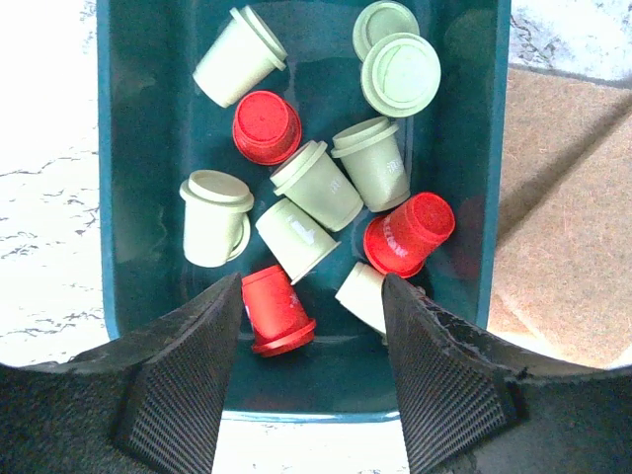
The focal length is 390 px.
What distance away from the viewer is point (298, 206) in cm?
20.2

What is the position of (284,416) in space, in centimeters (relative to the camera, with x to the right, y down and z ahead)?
(-1.4, 7.7, 16.7)

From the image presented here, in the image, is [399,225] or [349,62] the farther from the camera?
[349,62]

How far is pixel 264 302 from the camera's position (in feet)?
0.655

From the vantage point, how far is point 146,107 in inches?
7.11

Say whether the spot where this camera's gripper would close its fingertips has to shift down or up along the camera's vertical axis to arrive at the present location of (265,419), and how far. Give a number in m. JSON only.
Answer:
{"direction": "down", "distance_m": 0.060}

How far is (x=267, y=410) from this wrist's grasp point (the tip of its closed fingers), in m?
0.062

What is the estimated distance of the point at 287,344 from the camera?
195 millimetres

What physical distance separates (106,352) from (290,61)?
0.606 feet

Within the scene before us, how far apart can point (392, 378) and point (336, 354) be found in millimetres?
37

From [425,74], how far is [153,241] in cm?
15.2

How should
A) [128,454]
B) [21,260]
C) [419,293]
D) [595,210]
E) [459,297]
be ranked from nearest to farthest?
1. [128,454]
2. [419,293]
3. [459,297]
4. [595,210]
5. [21,260]

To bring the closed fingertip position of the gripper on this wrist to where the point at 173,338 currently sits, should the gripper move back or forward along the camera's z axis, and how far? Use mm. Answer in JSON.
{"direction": "back", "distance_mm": 64}

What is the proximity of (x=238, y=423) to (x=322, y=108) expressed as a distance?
195mm

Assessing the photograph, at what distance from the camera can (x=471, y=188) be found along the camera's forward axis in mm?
171

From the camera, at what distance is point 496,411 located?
0.055 meters

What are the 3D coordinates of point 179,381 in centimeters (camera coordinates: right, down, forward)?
(-2.9, 2.9, 8.0)

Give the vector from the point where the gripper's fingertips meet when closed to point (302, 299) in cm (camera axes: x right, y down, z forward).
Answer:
(-0.3, 1.7, 7.8)

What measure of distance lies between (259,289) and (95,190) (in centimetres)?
11.5

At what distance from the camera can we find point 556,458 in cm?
4.7

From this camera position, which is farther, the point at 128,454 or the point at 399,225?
the point at 399,225

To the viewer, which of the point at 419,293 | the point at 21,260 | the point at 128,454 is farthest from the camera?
the point at 21,260

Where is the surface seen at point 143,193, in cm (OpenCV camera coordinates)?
(-8.2, -2.2, 18.2)

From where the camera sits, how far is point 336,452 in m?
0.241

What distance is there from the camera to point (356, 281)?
20.5 cm

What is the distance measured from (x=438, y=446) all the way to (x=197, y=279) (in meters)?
0.173
